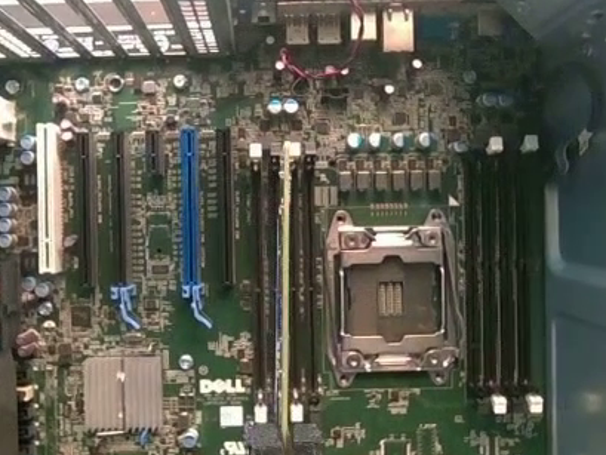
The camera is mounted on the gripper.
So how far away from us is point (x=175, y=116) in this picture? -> I'd say 33.8 cm.
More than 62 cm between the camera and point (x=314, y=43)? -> No
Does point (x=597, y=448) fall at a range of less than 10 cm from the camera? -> No
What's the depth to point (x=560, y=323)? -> Estimated at 34.1 cm.
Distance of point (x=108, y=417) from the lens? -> It's 33.0 cm away.
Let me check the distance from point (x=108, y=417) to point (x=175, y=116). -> Just about 17.9 cm.
